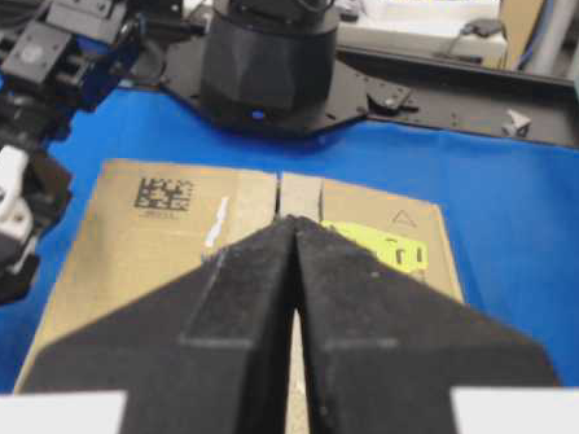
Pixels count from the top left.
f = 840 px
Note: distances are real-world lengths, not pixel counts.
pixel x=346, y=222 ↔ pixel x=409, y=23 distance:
75.2 cm
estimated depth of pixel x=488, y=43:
119.3 cm
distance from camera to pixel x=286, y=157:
74.3 cm
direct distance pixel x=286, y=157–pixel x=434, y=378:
66.1 cm
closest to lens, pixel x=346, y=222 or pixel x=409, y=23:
Pixel x=346, y=222
